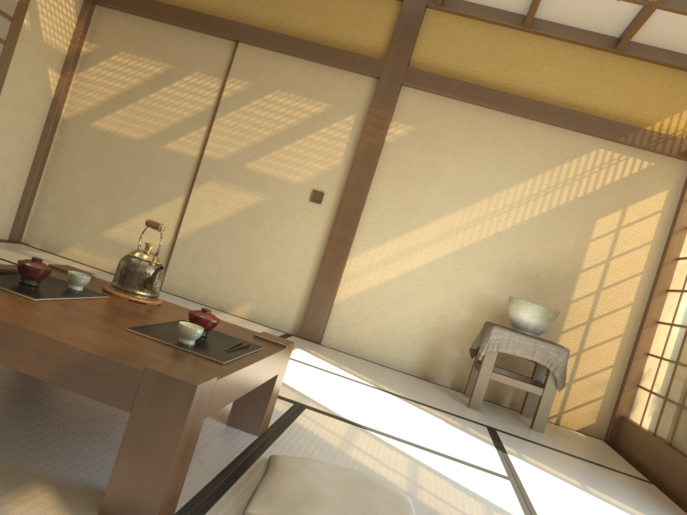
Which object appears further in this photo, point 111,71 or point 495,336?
point 111,71

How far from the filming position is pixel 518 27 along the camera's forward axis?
4.74 metres

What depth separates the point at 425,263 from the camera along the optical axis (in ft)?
15.7

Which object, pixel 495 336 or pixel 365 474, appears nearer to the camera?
pixel 365 474

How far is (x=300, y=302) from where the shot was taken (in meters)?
4.93

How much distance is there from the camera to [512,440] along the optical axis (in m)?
3.48

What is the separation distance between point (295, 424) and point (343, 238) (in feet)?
8.23

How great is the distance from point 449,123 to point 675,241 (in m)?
1.94

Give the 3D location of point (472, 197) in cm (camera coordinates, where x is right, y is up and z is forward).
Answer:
(104, 48, 477)

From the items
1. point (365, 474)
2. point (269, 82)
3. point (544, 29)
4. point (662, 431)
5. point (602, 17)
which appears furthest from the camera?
point (269, 82)

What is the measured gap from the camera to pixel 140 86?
5231 millimetres

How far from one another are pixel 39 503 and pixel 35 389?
745mm

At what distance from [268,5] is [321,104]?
991 mm

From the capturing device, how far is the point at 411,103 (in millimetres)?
4871

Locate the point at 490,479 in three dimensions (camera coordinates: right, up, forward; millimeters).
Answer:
(631, -953, 2550)

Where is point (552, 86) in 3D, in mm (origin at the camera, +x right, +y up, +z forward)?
(1660, 1362, 4726)

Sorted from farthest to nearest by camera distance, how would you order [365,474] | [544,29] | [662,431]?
1. [544,29]
2. [662,431]
3. [365,474]

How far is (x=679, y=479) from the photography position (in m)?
3.38

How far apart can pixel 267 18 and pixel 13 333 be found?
4.31 metres

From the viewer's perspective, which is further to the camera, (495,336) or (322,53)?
(322,53)

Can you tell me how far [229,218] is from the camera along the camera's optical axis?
5042mm

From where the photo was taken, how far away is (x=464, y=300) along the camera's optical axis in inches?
187

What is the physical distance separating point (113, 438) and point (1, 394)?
1.28 feet
